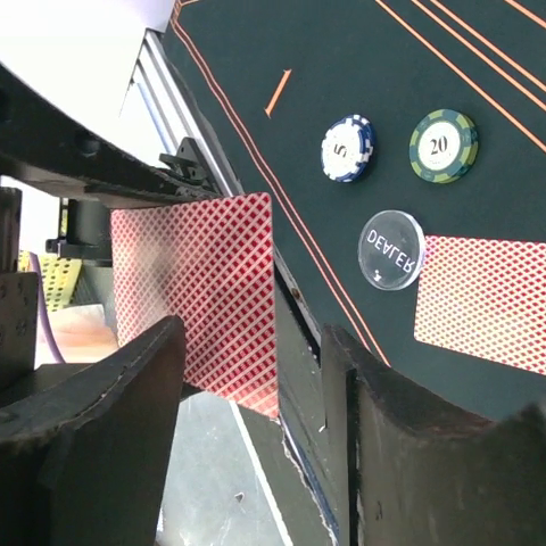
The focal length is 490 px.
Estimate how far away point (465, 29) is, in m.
0.27
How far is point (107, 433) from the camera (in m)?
0.07
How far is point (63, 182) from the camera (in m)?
0.14
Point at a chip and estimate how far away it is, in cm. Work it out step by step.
Pixel: (444, 142)
Edge pixels: (434, 182), (452, 111)
Size in the image = sqrt((452 - 434)**2 + (182 - 111)**2) = 73 px
Physical size ~ 3.9 cm
Depth = focal length * physical size / size in the image = 490 * 3.9 / 73 = 26.2 cm
